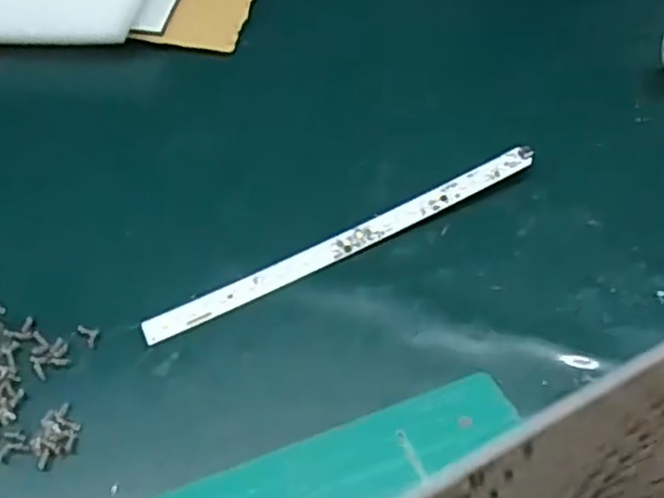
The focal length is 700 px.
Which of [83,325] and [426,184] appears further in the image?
[426,184]

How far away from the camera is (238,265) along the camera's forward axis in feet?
1.565

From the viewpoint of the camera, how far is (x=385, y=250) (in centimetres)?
46.9

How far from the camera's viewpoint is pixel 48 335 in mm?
449

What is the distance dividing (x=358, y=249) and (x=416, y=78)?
0.559 ft

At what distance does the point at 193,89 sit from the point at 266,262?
0.606ft

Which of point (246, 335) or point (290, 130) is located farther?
point (290, 130)

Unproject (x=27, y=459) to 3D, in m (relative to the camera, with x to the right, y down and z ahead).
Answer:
(-0.174, 0.120, 0.402)

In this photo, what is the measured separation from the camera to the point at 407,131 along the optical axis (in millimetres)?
532

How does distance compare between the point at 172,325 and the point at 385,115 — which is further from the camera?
the point at 385,115

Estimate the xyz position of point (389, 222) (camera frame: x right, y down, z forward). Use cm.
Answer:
(3.9, -1.8, 47.6)

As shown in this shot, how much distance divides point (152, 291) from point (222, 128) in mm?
149

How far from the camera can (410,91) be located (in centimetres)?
55.5

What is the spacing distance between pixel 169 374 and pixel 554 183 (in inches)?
11.25

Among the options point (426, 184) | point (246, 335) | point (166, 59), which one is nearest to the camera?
point (246, 335)

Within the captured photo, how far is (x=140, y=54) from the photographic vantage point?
0.598 meters

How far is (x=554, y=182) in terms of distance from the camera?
0.486 m

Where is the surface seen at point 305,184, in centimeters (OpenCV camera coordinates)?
(-1.9, -4.7, 50.7)

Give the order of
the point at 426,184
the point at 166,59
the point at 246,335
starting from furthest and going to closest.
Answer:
the point at 166,59, the point at 426,184, the point at 246,335

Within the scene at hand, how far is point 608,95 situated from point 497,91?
0.081 m

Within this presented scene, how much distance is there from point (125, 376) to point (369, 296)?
15.8cm

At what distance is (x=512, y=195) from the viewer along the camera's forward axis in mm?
486

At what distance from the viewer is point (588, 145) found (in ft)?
1.651
